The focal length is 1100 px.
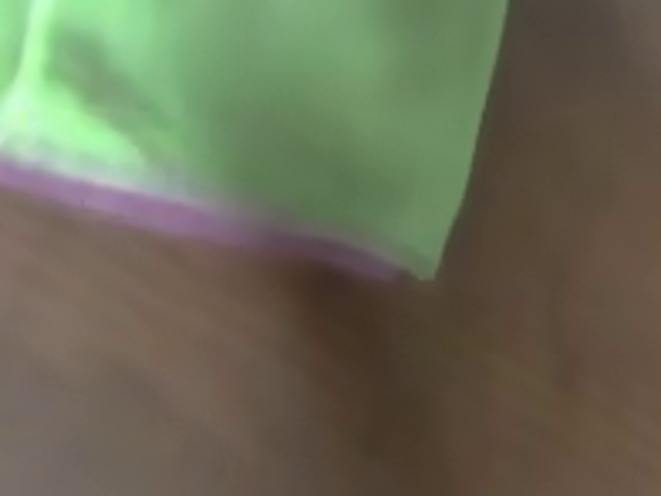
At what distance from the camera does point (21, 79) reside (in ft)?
1.12

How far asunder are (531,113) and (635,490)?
0.16m

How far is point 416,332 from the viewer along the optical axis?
1.378 feet

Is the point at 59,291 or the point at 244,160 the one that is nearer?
the point at 244,160

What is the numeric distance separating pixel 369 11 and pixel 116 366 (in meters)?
0.14

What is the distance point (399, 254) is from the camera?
0.37 meters

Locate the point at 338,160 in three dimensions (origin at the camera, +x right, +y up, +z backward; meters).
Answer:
(0.004, 0.027, -0.351)

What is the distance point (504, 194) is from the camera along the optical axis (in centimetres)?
43.8

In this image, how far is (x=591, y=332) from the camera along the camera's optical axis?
43.9 centimetres

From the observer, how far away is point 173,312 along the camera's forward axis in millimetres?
398

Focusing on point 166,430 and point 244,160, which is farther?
point 166,430

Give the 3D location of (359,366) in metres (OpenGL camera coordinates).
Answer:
(0.012, -0.043, -0.412)

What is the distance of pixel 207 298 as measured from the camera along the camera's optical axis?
0.40 metres

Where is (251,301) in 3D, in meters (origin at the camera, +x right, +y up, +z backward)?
(-0.025, -0.019, -0.405)

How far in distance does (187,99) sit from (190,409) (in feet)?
0.36

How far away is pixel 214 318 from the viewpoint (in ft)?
1.32

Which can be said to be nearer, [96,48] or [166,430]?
[96,48]

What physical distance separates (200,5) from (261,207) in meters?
0.06

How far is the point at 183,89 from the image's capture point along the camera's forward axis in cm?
34.0

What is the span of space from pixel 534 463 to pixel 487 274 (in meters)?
0.08

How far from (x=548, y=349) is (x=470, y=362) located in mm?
34
